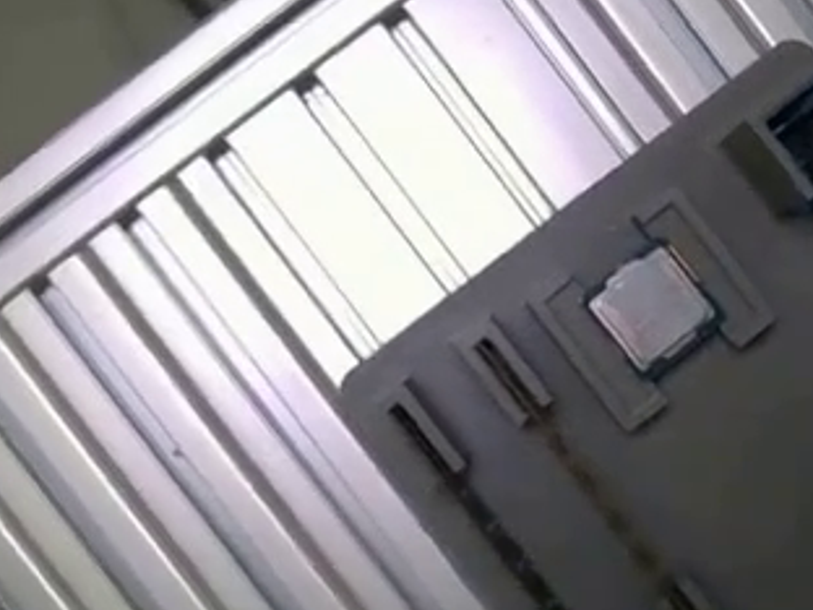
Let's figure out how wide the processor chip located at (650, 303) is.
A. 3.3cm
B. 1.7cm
A. 3.3cm
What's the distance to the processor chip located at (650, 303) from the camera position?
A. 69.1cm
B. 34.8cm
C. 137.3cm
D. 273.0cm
B. 34.8cm
